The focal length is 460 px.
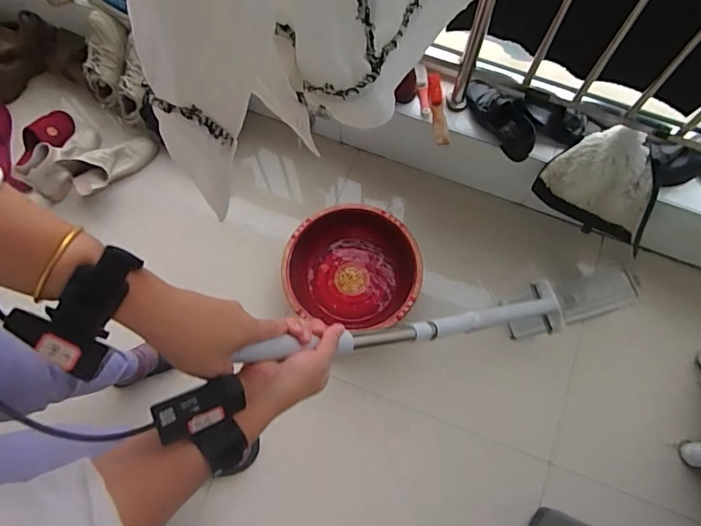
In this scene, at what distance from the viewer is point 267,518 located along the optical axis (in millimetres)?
1183

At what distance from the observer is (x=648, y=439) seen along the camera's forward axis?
1297 millimetres

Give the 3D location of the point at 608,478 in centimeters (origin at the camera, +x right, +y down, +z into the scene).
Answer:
(70.5, 58.6, 124.2)

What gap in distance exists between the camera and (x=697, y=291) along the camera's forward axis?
4.643 ft

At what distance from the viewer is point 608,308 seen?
133.5 centimetres

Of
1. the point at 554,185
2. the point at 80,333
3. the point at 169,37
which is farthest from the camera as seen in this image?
the point at 554,185

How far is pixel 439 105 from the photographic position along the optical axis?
129.6 cm

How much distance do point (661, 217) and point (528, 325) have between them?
47.3 cm

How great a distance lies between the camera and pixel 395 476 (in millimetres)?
1238

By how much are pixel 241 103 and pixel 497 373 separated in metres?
1.228

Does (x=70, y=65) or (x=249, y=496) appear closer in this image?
(x=249, y=496)

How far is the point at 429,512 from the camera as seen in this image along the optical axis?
1.192m

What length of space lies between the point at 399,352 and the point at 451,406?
0.211 meters

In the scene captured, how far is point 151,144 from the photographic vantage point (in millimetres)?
1546

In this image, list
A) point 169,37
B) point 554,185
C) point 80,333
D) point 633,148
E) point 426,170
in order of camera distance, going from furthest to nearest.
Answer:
point 426,170, point 554,185, point 633,148, point 80,333, point 169,37

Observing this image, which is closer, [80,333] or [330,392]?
[80,333]

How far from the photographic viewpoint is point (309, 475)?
123.9 cm

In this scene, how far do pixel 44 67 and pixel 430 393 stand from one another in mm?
1666

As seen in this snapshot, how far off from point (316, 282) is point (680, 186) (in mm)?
1036

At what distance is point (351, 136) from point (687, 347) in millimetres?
1226

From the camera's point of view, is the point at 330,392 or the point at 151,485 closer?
the point at 151,485

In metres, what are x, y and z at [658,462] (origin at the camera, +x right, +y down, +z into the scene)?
(0.861, 0.557, 1.266)

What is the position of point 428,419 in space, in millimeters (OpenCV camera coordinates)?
(221, 440, 1301)
